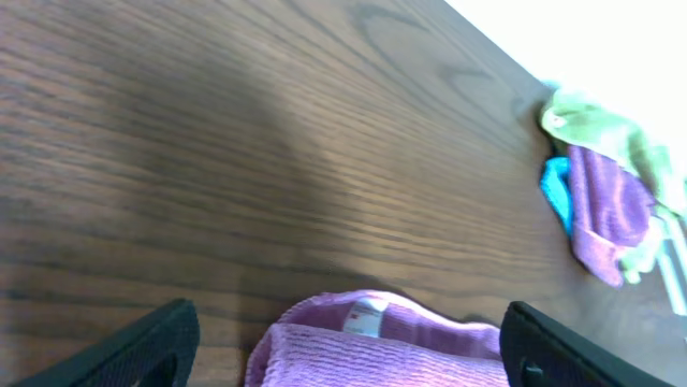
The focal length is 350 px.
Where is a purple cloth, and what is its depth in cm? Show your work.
Location: (612, 197)
Opposite edges: (610, 159), (615, 285)
Size in the image = √((615 − 610)² + (285 − 159)²) = 126 px
Physical size ≈ 15.3 cm
Depth = focal length × physical size / size in the image = 350 × 15.3 / 126 = 42.5 cm
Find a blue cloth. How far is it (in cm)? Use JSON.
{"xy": [554, 178], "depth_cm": 41.3}
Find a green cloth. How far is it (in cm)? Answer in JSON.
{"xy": [649, 154], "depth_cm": 43.0}
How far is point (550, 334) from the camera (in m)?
0.074
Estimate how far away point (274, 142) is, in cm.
17.7
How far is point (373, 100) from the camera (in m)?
0.239
